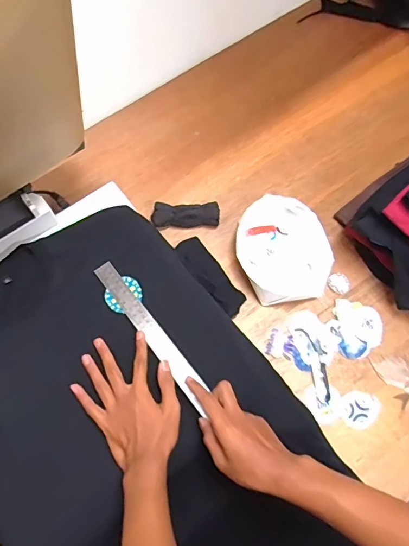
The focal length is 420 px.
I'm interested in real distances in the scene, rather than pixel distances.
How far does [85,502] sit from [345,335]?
499 mm

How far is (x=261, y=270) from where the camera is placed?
77.5 centimetres

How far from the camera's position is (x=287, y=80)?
92.9cm

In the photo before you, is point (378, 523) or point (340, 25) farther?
point (340, 25)

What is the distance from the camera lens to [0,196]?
0.680 meters

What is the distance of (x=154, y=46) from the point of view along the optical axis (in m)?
0.878

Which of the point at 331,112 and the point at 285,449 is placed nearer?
the point at 285,449

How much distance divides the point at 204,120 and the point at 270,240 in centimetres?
31.3

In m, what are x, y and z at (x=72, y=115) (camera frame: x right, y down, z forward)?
(-0.192, -0.229, 0.612)

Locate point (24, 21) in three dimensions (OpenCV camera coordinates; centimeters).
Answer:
(-16.6, -23.2, 38.7)

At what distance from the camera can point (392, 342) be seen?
75.1 cm

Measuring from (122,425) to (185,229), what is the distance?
1.271 ft

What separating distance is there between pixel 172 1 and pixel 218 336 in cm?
66.2

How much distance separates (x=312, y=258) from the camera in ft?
2.567

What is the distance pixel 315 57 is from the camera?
95.6 centimetres

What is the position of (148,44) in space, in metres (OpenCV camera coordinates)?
(-0.116, -0.472, 0.867)

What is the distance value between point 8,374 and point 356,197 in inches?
27.20

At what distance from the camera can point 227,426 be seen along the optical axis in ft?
1.713

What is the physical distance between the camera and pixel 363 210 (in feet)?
2.366

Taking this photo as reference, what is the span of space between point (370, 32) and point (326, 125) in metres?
0.279

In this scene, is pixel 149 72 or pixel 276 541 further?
pixel 149 72

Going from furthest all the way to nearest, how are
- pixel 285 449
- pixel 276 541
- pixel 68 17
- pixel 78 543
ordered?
pixel 276 541
pixel 78 543
pixel 285 449
pixel 68 17

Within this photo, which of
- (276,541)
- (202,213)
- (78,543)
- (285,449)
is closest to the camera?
(285,449)
